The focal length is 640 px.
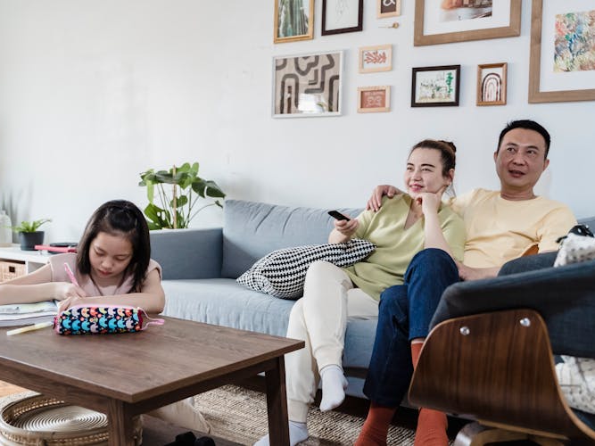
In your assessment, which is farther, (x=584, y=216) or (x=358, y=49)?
(x=358, y=49)

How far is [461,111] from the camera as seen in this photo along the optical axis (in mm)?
2985

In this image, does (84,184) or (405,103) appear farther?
(84,184)

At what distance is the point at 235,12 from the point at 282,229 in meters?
1.41

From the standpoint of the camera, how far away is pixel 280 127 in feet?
11.6

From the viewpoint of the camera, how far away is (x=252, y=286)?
267cm

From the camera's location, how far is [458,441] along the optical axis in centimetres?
122

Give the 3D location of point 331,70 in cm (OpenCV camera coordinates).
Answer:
(18, -79, 334)

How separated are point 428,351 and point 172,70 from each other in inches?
125

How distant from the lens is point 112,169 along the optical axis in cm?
427

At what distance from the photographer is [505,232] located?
2.44 meters

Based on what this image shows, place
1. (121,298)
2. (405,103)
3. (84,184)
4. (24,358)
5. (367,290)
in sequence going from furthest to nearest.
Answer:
(84,184)
(405,103)
(367,290)
(121,298)
(24,358)

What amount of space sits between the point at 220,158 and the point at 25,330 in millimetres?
2290

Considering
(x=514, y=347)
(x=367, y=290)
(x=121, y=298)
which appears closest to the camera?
(x=514, y=347)

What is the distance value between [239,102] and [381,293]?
5.85 feet

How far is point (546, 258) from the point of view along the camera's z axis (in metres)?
1.45

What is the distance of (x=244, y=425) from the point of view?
88.1 inches

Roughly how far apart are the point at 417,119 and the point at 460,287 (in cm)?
210

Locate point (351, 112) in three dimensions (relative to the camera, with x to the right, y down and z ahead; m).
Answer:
(0.27, -0.57, 3.31)

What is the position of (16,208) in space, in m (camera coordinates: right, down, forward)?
(-2.15, -0.11, 4.89)

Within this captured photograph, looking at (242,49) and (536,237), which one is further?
(242,49)

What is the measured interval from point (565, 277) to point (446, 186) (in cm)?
156

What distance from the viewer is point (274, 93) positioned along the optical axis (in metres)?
3.54
